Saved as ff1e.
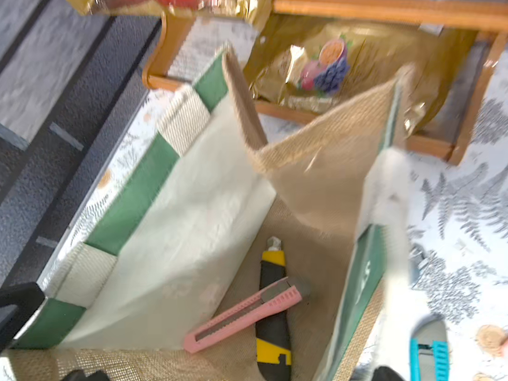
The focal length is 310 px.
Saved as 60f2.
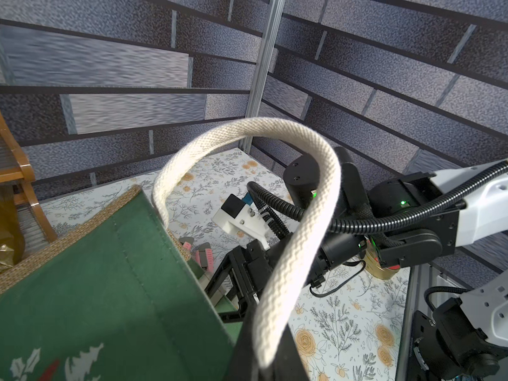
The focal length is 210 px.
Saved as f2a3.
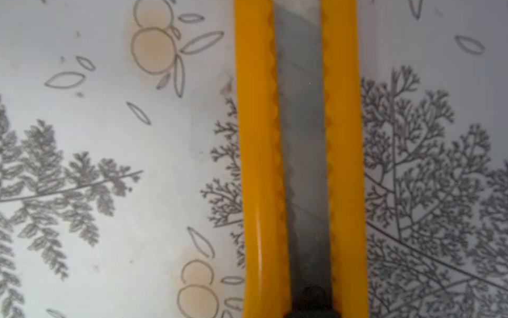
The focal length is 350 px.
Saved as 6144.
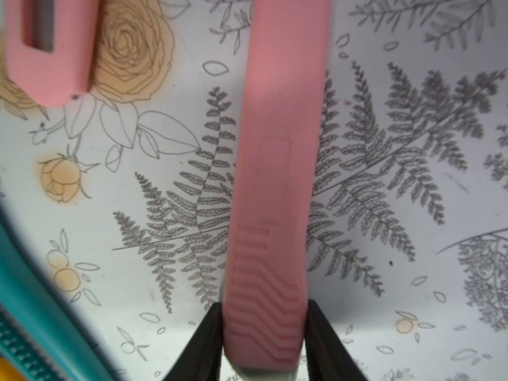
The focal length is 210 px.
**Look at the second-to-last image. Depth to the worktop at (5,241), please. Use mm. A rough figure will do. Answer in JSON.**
{"value_mm": 96}

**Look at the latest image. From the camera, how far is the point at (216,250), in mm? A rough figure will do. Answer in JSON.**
{"value_mm": 94}

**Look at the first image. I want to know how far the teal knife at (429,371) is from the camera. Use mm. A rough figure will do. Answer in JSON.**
{"value_mm": 317}

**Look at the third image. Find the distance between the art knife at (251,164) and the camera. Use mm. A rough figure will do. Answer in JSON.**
{"value_mm": 81}

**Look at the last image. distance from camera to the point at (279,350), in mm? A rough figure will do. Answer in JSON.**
{"value_mm": 79}

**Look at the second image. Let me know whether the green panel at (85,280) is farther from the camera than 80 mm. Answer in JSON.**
{"value": true}

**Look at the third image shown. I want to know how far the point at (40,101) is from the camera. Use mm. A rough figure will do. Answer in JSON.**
{"value_mm": 90}

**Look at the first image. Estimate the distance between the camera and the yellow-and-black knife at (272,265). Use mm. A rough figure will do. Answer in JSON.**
{"value_mm": 379}

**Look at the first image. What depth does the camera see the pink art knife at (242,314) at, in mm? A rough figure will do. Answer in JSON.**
{"value_mm": 353}

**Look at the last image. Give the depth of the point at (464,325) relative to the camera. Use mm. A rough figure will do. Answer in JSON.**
{"value_mm": 92}

